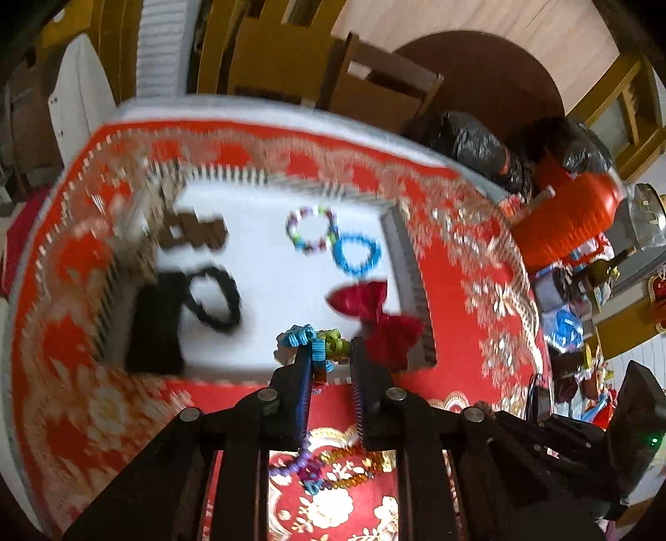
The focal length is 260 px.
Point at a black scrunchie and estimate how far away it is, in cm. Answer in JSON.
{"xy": [227, 284], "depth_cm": 23.4}
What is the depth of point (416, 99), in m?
0.75
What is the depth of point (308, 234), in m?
0.30
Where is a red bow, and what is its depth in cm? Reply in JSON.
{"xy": [391, 337], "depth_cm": 25.7}
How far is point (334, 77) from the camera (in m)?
0.65
